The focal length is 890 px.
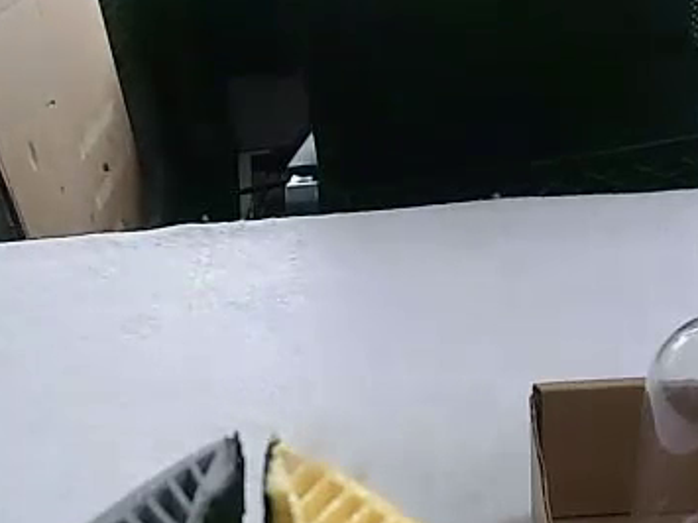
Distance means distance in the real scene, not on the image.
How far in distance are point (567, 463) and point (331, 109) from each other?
1.342ft

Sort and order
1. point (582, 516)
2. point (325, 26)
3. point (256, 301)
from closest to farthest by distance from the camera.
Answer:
point (582, 516), point (256, 301), point (325, 26)

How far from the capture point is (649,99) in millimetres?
629

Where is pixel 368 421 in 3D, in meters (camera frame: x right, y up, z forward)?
(0.008, -0.065, 0.363)

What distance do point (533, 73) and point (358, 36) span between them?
0.12 m

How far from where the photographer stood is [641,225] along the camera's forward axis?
48.2 centimetres

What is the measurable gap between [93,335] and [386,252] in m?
0.16

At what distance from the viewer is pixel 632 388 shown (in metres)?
0.28

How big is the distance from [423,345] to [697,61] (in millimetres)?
333

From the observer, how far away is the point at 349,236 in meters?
0.49

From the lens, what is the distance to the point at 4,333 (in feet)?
1.41

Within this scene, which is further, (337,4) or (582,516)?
(337,4)

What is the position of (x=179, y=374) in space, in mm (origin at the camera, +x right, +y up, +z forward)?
(-76, -51, 397)

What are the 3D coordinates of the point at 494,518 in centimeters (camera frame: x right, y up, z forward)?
(5.1, -9.0, 31.5)

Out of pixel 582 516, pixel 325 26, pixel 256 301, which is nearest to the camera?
pixel 582 516

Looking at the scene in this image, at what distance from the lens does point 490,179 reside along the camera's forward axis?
2.206ft

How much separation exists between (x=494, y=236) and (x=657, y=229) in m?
0.08

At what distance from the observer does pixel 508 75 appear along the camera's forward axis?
0.62m

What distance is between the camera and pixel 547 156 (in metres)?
0.66

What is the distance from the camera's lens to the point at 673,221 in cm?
48.2

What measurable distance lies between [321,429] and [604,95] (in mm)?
373

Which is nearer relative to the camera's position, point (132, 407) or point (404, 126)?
point (132, 407)

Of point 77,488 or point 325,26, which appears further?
point 325,26
